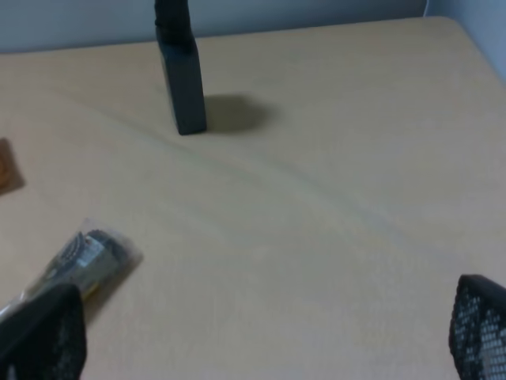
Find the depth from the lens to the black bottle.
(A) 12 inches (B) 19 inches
(B)
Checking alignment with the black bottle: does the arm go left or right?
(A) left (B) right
(A)
